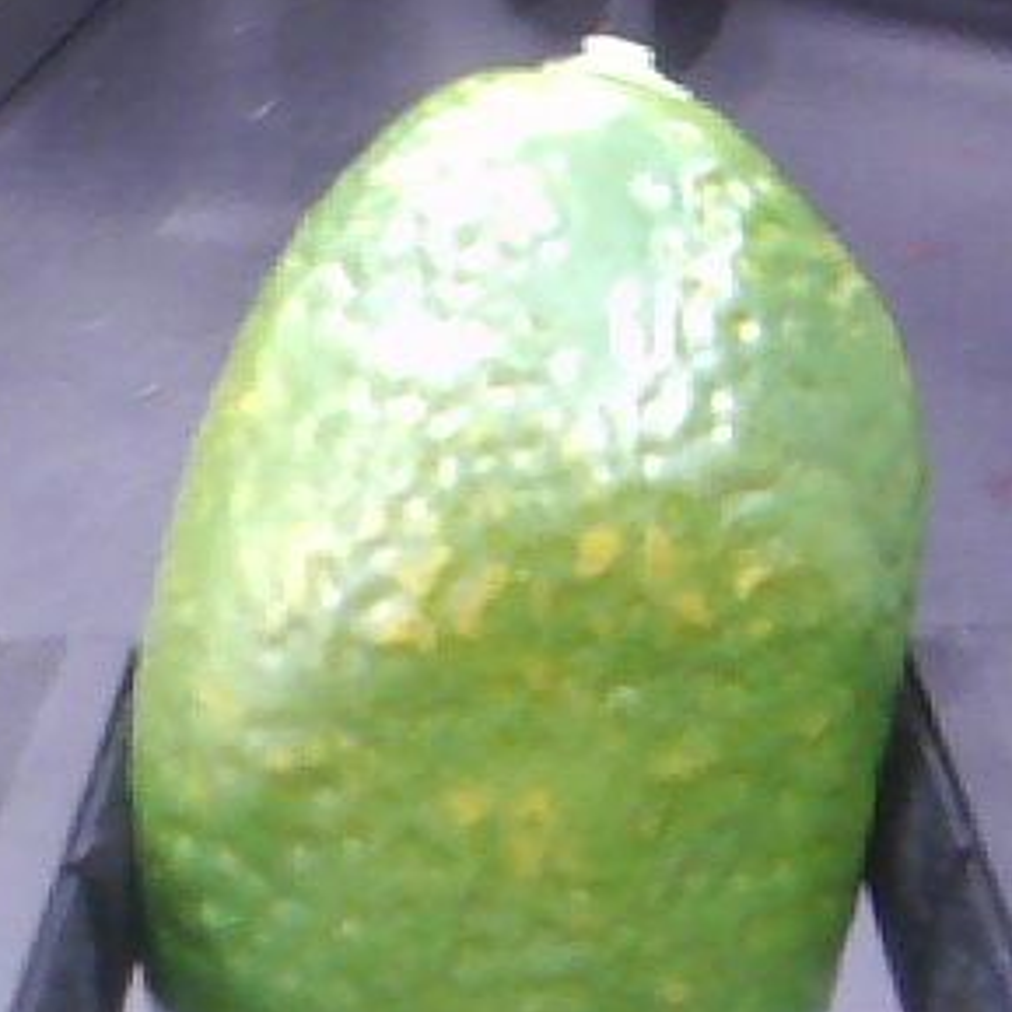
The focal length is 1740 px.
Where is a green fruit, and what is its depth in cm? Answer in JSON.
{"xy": [534, 614], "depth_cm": 11.1}
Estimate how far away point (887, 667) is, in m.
0.125
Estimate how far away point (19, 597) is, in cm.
77.2
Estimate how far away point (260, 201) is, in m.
0.933
